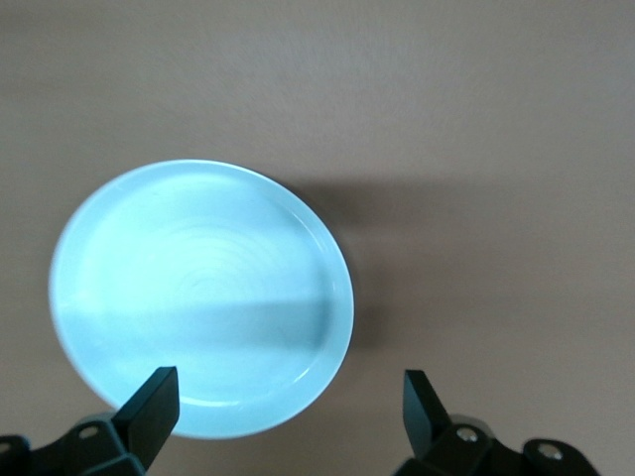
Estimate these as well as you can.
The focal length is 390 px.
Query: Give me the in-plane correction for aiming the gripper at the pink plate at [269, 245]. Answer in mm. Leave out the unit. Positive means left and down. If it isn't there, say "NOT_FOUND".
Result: NOT_FOUND
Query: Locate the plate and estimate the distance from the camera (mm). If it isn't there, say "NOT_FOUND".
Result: [203, 298], 249 mm
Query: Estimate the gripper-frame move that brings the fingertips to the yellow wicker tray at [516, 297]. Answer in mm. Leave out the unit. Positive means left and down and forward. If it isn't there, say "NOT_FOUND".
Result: NOT_FOUND
